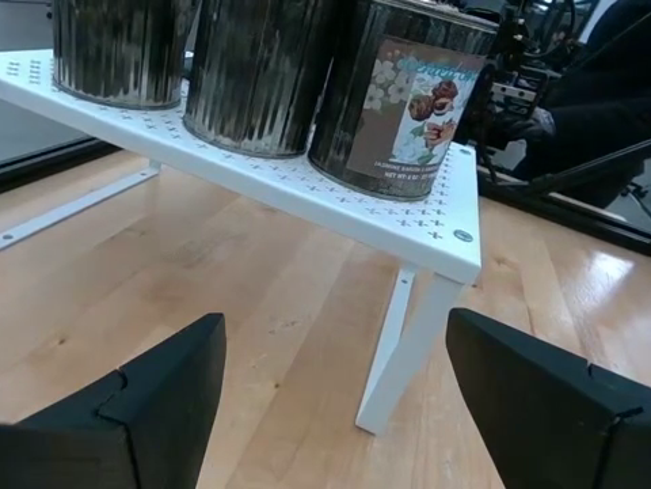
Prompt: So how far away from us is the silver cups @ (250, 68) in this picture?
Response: Around 0.211 m

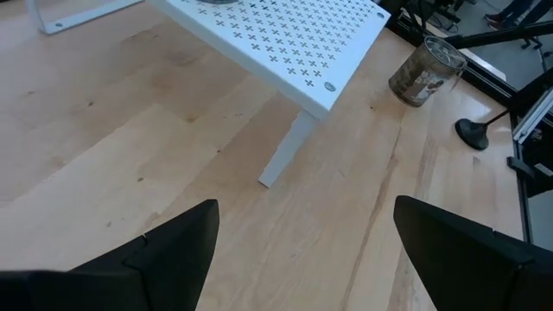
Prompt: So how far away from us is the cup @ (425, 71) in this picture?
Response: Around 0.444 m

